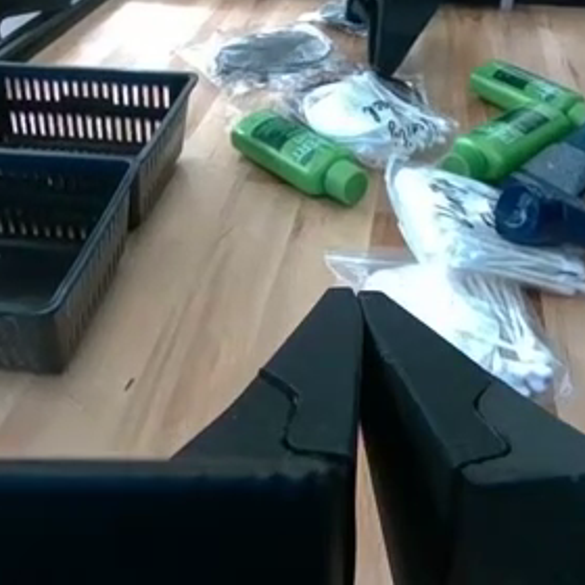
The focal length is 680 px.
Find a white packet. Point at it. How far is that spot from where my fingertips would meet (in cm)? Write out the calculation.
Where the fingertips would meet: at (353, 331), depth ≈ 11.0 cm
White packet: at (469, 303), depth ≈ 30.6 cm
Forward = object depth - fingertip depth = 30.6 - 11.0 = 19.6 cm
Right of the fingertips ≈ 7.1 cm
Down from the fingertips ≈ 2.2 cm
Straight-line distance = √(forward² + right² + down²) = √(19.6² + 7.1² + 2.2²) = 21.0 cm
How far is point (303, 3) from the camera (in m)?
0.73
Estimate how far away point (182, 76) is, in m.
0.43
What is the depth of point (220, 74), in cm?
57.3
